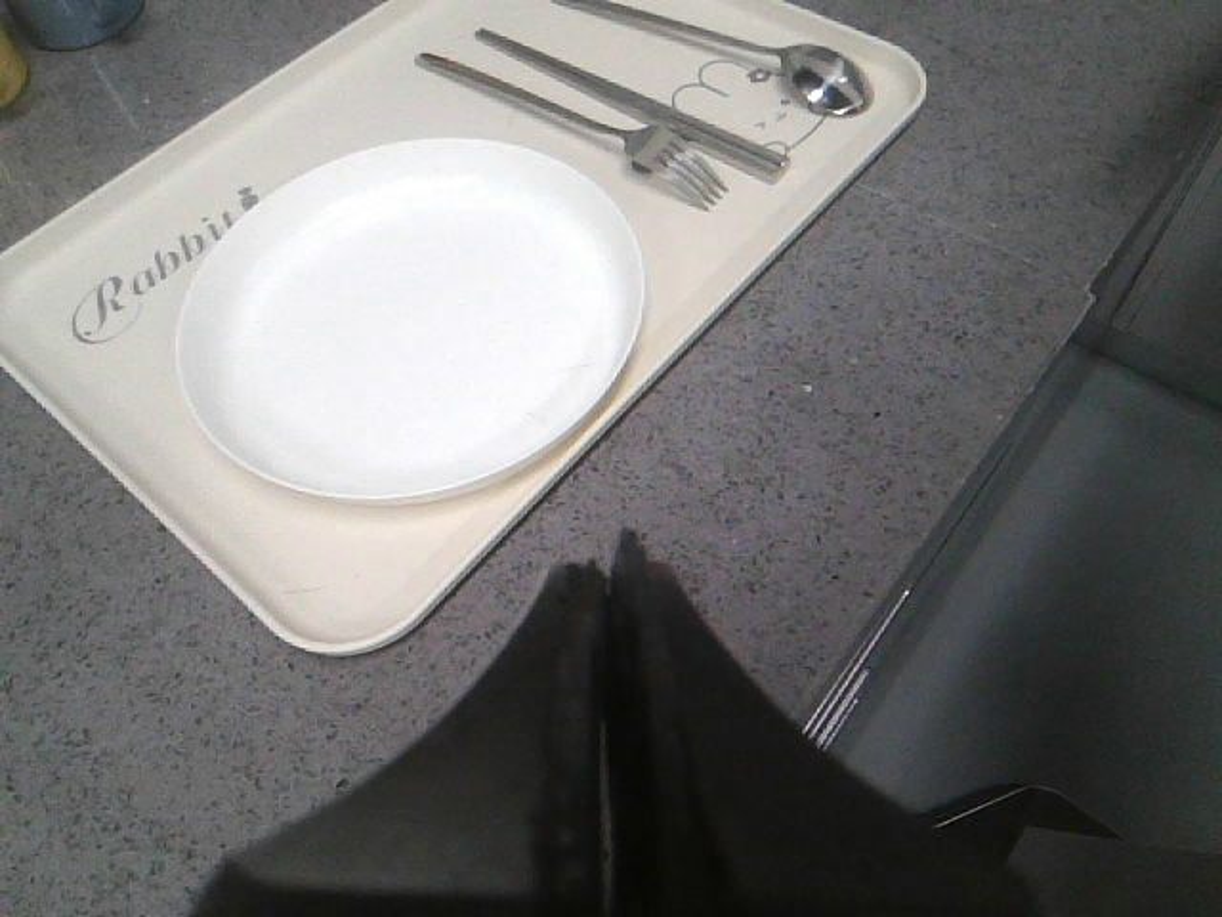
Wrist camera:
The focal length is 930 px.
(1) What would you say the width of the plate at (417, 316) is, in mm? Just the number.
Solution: 184
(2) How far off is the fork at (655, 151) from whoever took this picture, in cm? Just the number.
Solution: 42.5
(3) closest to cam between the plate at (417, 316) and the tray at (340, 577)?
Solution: tray
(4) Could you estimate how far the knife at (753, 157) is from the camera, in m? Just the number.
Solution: 0.424
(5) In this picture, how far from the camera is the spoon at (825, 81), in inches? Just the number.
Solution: 17.6
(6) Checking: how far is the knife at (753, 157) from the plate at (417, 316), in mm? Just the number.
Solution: 167
